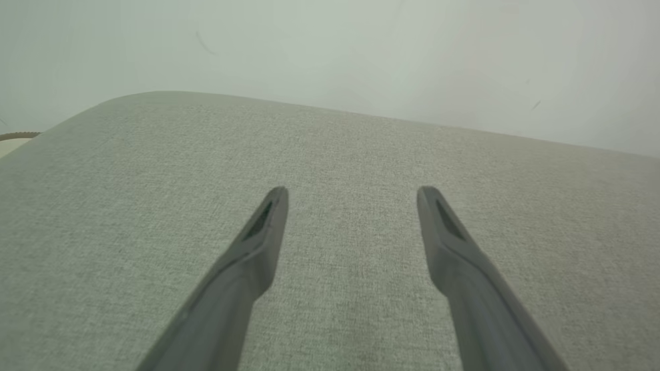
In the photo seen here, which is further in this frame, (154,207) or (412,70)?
(412,70)

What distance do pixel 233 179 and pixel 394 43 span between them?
36.0 centimetres

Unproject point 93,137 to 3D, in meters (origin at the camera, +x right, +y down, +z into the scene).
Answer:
(-0.209, -0.042, 0.290)

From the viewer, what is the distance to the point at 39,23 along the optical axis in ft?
1.665

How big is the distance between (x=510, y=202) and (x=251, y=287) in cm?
23.0

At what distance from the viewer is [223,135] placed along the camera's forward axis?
299 millimetres

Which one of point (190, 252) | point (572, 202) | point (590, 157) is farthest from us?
point (590, 157)

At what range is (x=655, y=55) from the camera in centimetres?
45.2

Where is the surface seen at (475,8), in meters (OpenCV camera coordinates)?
(0.210, -0.257, 0.444)

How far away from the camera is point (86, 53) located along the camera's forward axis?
1.735 ft

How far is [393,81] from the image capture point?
1.682ft

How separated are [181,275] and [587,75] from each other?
0.615m

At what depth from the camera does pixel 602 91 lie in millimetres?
491

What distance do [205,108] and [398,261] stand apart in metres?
0.267

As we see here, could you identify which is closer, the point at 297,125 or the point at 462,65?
the point at 297,125

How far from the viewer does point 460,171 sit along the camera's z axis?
281 mm

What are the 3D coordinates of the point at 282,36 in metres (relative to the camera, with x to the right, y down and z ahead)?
(-0.074, -0.229, 0.490)

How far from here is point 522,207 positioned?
0.803 feet

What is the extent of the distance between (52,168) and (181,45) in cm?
33.4

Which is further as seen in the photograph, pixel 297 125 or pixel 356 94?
pixel 356 94

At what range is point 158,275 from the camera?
0.580ft

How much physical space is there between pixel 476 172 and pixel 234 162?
20.6 centimetres

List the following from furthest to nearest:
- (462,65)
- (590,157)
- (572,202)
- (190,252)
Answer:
(462,65), (590,157), (572,202), (190,252)
